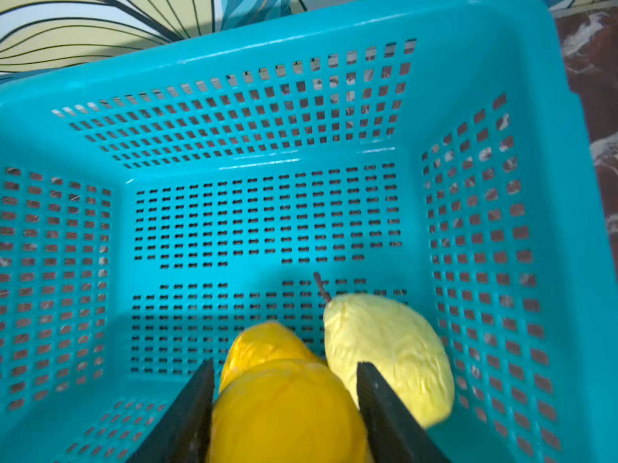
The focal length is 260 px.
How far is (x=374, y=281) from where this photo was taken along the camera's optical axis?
0.221 m

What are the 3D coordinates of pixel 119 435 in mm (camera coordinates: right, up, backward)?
(-142, -142, -183)

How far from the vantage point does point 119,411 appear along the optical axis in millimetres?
203

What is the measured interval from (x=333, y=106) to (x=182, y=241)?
176 millimetres

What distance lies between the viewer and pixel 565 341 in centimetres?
11.7

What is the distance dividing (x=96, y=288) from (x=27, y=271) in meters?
0.052

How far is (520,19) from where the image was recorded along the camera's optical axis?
12.7 centimetres

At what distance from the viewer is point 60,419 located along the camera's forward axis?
18.6 centimetres

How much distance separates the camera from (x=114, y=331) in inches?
9.27

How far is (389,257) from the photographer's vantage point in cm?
22.2

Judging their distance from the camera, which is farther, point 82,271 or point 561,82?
point 82,271

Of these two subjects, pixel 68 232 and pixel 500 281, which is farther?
pixel 68 232

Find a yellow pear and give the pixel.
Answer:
(282, 413)

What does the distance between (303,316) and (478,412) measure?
0.414ft

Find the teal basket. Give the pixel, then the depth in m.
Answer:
[41,120], 0.174 m

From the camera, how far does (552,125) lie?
0.121 m

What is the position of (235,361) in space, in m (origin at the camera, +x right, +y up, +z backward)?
(-0.051, -0.084, -0.177)

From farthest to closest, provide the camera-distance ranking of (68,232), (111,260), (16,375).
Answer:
(111,260), (68,232), (16,375)

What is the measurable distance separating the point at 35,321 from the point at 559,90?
34.7 cm
